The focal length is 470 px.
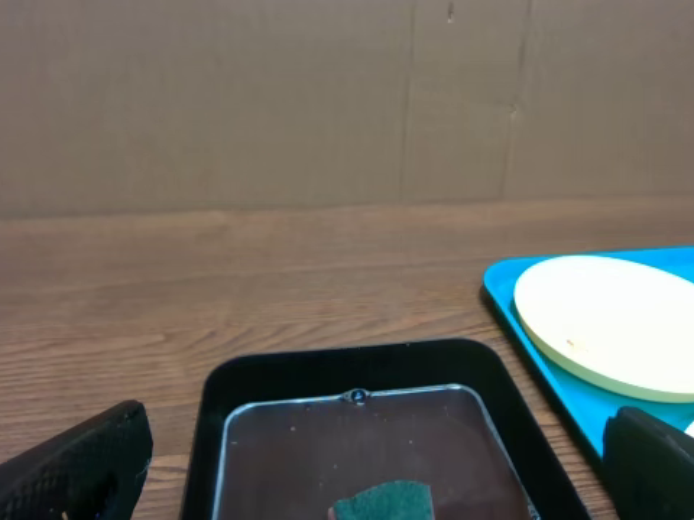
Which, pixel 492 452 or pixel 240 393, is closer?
pixel 492 452

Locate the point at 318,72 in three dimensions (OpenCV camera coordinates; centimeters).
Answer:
(-3.2, -22.0, 55.4)

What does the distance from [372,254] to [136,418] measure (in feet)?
1.394

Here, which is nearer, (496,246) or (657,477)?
(657,477)

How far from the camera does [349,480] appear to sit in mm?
269

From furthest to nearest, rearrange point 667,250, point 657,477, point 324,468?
point 667,250 → point 324,468 → point 657,477

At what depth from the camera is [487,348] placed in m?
0.310

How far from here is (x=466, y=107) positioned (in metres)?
0.592

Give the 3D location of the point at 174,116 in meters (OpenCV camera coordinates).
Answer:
(-0.199, -0.167, 0.559)

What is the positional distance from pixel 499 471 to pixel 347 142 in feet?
1.423

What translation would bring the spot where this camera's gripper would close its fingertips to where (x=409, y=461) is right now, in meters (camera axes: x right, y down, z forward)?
(0.032, 0.087, 0.185)

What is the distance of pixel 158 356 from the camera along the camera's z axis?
37.0cm

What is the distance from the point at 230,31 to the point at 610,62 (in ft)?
1.556

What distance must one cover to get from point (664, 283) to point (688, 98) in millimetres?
365

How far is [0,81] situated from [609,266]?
666 millimetres

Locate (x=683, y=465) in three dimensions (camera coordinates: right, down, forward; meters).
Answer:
(0.052, 0.032, 0.069)

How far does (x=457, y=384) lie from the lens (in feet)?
1.081

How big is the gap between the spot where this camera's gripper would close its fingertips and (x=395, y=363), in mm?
228

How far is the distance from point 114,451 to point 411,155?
0.569 m

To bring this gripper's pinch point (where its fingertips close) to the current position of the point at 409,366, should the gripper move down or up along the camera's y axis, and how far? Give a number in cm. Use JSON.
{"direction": "down", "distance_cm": 3.9}

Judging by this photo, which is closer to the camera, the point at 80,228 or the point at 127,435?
the point at 127,435

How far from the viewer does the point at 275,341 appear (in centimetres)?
38.5

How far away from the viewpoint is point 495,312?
41.8 cm

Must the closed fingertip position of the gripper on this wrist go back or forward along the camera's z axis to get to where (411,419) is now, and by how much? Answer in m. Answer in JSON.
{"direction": "forward", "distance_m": 0.212}

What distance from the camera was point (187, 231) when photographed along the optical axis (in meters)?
0.559

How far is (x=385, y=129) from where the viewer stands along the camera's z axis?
23.38 inches

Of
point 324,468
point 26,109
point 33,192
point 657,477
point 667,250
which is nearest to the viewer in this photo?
point 657,477
